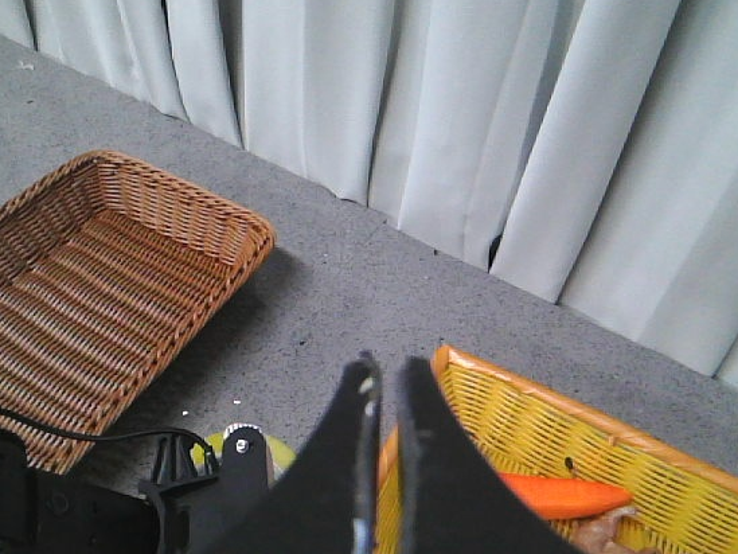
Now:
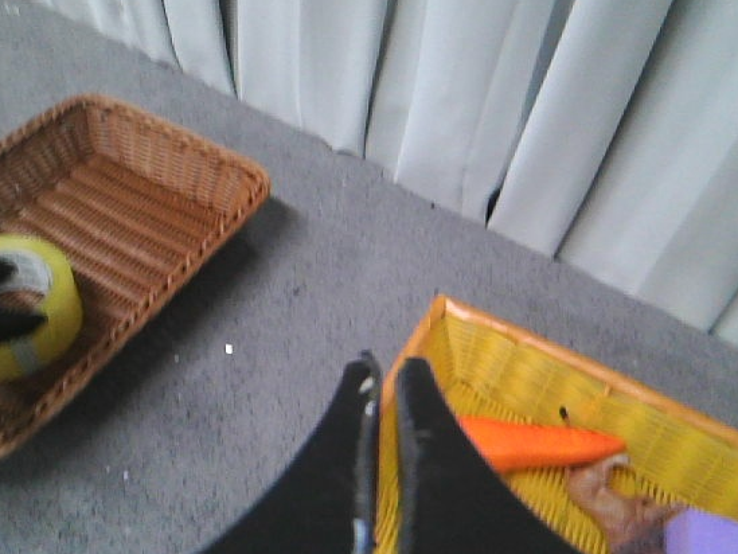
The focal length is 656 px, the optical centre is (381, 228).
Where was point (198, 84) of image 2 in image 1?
[205, 135]
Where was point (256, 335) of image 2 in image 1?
[263, 388]
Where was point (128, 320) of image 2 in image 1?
[136, 377]
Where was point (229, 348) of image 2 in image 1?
[237, 402]
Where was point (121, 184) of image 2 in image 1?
[130, 238]
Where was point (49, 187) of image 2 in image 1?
[59, 242]
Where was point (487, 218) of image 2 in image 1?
[489, 265]
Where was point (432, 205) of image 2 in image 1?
[434, 252]
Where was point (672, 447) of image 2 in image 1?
[679, 497]
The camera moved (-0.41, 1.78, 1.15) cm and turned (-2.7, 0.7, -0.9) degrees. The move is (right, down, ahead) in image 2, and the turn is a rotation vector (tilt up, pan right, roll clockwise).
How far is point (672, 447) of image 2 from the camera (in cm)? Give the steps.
Same point in image 1: (679, 497)
Lens distortion: small
With the camera's turn undone = (679, 497) rotated by (2.7, -0.7, 0.9) degrees = (660, 465)
Disparity in y = 465 - 447 = 18 px
Pixels from centre = 465 - 228 = 237 px
Depth = (focal length · move down - pixels from centre · move ahead) / disparity = (656 · 1.78 - 237 · 1.15) / 18 = (1167.68 - 272.55) / 18 = 895.13 / 18 = 49.7 cm
